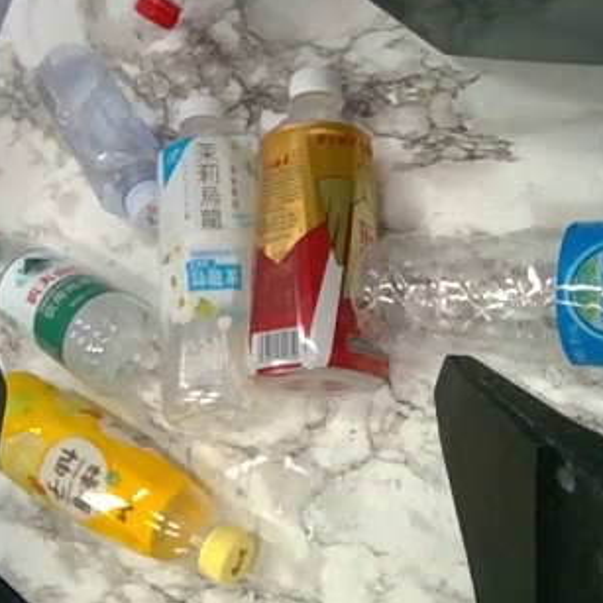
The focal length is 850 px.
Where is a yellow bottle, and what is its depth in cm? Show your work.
Position in the image: (71, 454)
Edges: (93, 527), (147, 443)
Size in pixels = sqrt((147 - 93)^2 + (527 - 443)^2) = 100 px
True size: about 5.7 cm
Depth = focal length * true size / size in pixels = 850 * 5.7 / 100 = 48.5 cm
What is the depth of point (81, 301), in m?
0.55
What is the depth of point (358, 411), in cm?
47.0
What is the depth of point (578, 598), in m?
0.09
